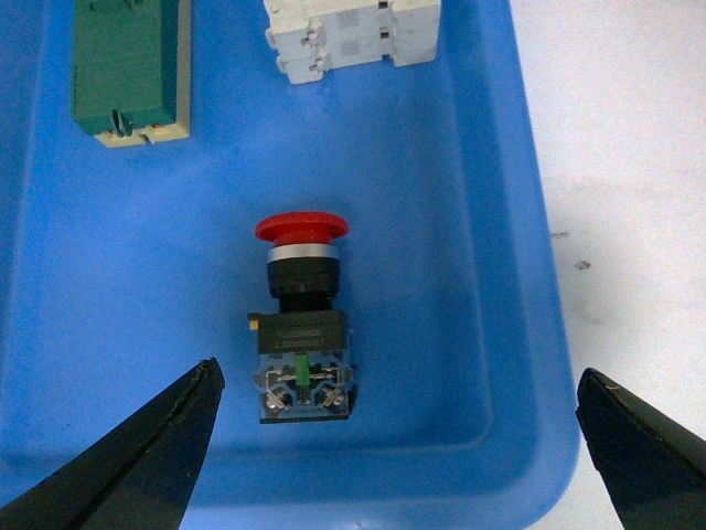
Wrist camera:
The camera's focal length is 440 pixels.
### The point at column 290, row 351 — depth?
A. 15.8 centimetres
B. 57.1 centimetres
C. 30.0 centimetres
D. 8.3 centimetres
A

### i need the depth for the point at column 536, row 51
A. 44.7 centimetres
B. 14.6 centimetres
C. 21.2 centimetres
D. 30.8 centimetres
C

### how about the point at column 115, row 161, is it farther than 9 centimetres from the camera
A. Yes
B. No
A

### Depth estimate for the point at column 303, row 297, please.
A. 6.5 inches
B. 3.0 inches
A

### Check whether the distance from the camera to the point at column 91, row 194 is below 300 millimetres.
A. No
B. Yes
B

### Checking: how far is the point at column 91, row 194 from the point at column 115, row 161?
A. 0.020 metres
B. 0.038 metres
A

